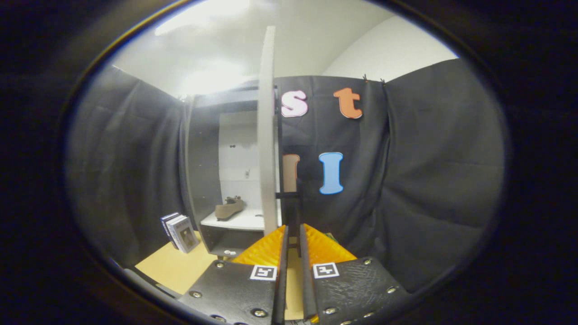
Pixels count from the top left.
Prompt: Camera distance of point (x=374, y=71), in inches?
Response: Depth: 32.1 in.

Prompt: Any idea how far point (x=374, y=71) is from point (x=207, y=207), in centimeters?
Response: That's roughly 156.3 cm.

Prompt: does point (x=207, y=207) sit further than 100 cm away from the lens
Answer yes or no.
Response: No.

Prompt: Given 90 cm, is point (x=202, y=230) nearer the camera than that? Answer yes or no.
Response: Yes.

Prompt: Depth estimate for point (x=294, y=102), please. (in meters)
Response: Its depth is about 0.848 m.

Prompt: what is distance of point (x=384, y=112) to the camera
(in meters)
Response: Looks like 0.776 m.

